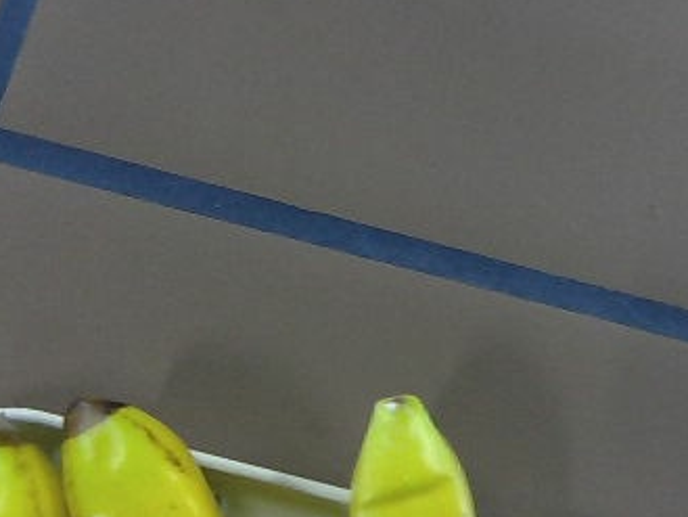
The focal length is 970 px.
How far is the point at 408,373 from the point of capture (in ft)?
0.95

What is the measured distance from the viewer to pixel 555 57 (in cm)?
30.4

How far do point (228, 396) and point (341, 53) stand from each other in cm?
10.9

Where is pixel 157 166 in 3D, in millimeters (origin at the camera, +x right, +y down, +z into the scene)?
(-55, -27, 293)

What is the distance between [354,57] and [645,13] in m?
0.10

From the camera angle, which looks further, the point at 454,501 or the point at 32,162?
the point at 32,162

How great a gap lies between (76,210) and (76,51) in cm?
4.8

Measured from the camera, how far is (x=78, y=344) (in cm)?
28.7

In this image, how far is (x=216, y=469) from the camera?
0.915 ft

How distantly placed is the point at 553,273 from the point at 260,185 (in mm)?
93

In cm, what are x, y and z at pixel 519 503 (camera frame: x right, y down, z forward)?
(5.2, 7.2, 28.9)

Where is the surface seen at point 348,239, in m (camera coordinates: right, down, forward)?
(0.001, -0.006, 0.295)

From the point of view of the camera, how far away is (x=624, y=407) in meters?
0.29

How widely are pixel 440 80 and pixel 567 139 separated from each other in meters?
0.04

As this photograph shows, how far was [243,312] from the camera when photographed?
29.0cm

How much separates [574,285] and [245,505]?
0.383 feet

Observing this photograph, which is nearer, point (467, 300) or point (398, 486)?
point (398, 486)

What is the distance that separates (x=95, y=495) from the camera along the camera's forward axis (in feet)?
0.81

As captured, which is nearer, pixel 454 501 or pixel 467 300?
pixel 454 501

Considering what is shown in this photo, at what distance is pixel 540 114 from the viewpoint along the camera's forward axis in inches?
11.89

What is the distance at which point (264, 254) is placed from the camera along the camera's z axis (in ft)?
0.96
